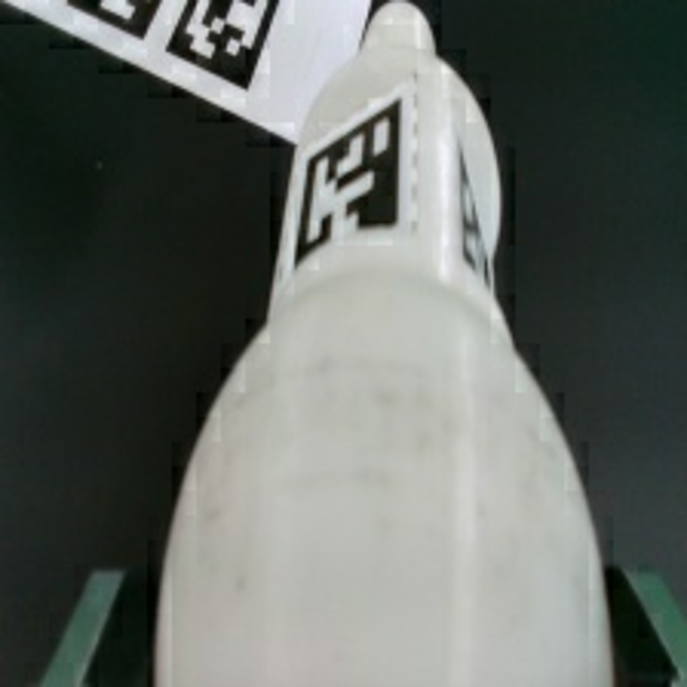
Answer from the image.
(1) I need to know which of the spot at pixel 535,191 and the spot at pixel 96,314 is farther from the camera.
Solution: spot at pixel 535,191
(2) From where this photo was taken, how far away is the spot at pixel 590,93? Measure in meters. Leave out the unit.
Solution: 0.268
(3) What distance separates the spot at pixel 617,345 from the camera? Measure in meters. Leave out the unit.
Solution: 0.219
